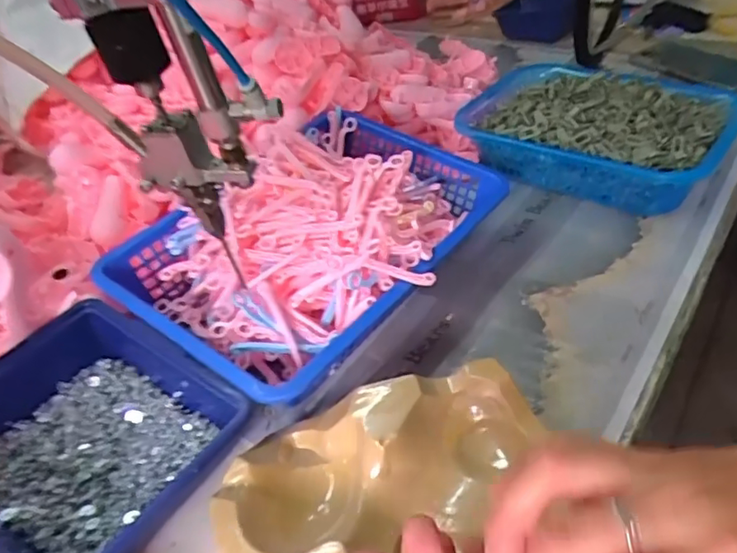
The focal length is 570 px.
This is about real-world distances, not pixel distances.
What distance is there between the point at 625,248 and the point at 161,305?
396 millimetres

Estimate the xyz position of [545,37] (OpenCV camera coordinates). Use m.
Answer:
(0.259, -0.350, 0.822)

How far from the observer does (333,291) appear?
0.424 metres

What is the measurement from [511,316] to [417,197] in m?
0.126

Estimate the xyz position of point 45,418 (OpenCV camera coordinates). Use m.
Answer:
(-0.214, 0.094, 0.396)

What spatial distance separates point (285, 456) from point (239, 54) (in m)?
0.407

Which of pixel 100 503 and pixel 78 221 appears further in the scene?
pixel 78 221

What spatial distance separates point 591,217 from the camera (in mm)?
532

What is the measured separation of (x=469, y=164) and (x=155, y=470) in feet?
1.140

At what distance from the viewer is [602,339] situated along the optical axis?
417 millimetres

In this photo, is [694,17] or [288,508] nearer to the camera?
[288,508]

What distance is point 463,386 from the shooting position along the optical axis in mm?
353

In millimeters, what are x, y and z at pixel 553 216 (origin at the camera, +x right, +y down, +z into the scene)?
(179, -58, 541)

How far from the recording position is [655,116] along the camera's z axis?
491mm

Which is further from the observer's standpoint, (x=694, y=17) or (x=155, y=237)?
(x=694, y=17)

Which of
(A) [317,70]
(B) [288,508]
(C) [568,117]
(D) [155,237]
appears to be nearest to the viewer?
(B) [288,508]

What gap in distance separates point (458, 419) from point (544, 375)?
3.38 inches

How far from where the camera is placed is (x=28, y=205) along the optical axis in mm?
606

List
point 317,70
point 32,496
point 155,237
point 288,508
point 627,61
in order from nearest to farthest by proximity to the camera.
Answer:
point 288,508 → point 32,496 → point 155,237 → point 317,70 → point 627,61

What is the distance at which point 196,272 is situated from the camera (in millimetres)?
438

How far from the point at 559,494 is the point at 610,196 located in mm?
400

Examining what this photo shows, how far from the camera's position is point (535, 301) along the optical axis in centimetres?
45.3

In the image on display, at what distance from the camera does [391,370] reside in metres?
0.425
